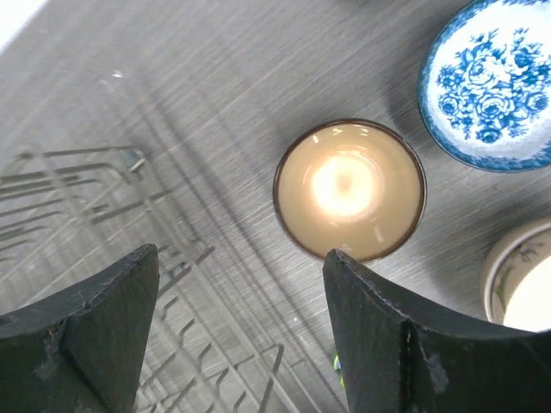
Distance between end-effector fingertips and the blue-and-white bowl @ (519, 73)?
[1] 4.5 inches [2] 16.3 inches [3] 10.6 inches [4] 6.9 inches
[3] 10.6 inches

